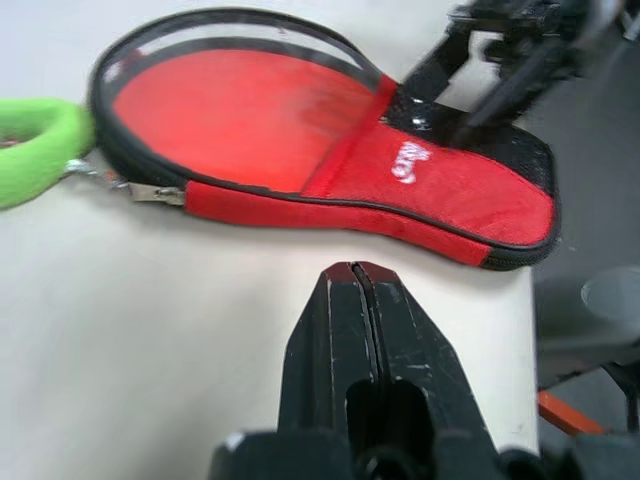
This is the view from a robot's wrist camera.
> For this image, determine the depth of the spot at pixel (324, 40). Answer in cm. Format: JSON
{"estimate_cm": 29.0}
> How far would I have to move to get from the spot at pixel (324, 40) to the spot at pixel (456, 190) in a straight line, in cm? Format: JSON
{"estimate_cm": 16.3}
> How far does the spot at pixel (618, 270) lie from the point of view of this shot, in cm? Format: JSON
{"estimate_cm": 35.7}
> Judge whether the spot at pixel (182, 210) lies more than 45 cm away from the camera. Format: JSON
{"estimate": false}
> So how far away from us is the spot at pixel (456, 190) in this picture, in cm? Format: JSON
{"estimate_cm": 20.5}
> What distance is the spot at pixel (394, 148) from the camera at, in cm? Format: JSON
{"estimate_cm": 22.2}
